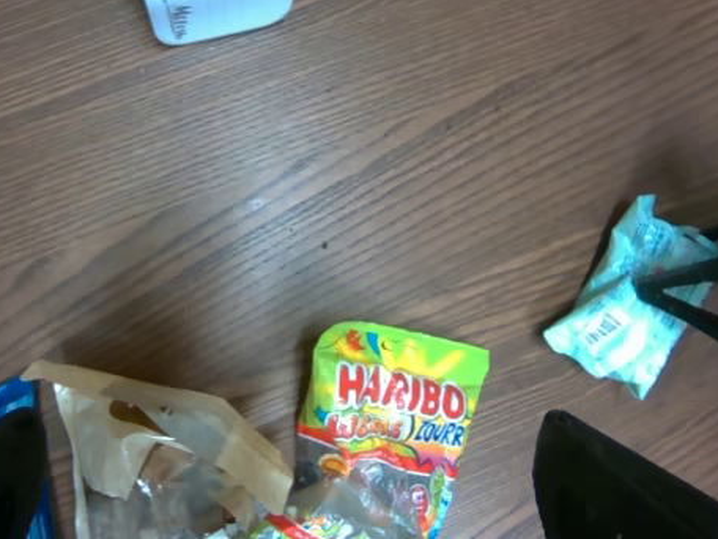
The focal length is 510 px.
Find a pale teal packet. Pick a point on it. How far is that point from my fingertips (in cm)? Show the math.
Where the fingertips would meet: at (280, 438), depth ≈ 9.5 cm
Pale teal packet: at (618, 334), depth ≈ 34.4 cm
Ahead = object depth - fingertip depth = 34.4 - 9.5 = 24.9 cm
Right of the fingertips ≈ 22.7 cm
Down from the fingertips ≈ 1.9 cm
Straight-line distance = √(ahead² + right² + down²) = √(24.9² + 22.7² + 1.9²) = 33.7 cm
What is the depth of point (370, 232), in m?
0.353
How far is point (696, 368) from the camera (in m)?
0.382
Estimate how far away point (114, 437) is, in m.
0.280
